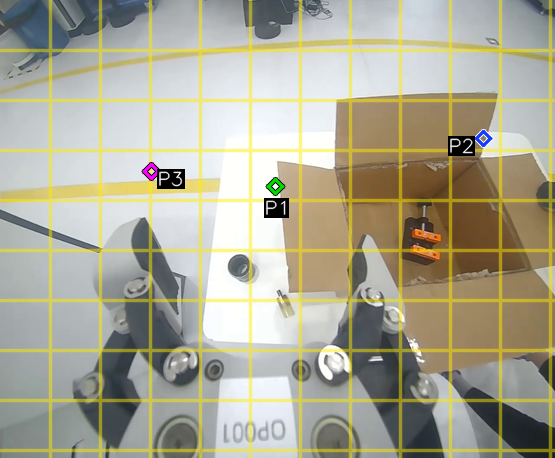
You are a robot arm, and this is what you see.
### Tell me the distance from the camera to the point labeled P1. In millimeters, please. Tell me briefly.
587 millimetres, roughly.

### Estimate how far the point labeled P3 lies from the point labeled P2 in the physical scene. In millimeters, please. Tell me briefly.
Best guess: 1583 millimetres.

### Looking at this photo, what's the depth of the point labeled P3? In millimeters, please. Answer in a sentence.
It's roughly 1392 millimetres from the lens.

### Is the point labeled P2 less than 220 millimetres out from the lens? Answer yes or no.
no

